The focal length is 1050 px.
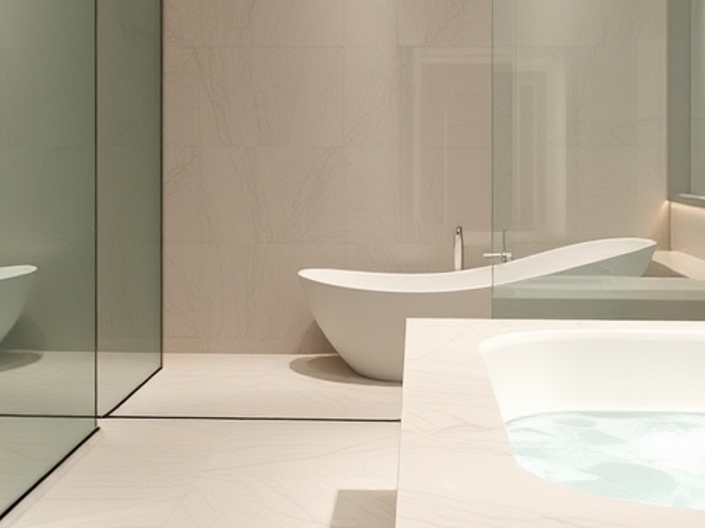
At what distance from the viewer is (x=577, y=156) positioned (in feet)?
12.9

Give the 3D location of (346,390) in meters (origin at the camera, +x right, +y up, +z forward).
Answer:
(-0.03, -0.57, 4.96)

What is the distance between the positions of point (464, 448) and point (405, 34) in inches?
144

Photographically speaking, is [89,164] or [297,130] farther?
[297,130]

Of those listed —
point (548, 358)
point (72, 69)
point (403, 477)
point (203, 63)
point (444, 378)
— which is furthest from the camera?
point (203, 63)

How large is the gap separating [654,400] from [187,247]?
2.96 m

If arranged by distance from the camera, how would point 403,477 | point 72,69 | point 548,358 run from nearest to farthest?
point 403,477
point 548,358
point 72,69

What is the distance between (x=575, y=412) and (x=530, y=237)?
3.18ft

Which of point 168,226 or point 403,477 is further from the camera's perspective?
point 168,226

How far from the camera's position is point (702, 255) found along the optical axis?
390 cm

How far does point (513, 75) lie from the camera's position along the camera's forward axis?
3.91 metres

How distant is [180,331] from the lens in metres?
5.62

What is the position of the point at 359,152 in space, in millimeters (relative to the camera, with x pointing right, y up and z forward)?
(38, 588, 5437)

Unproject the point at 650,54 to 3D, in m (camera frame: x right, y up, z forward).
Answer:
(1.11, 0.78, 3.84)

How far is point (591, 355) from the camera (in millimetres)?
3242

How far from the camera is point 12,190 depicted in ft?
11.2

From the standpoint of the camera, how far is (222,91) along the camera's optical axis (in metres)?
5.44

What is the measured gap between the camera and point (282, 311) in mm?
5594

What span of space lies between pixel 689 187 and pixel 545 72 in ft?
2.24

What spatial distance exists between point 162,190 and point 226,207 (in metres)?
0.35

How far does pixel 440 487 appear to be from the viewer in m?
1.80

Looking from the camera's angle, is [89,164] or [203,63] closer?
[89,164]

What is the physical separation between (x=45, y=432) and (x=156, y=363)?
1607 millimetres
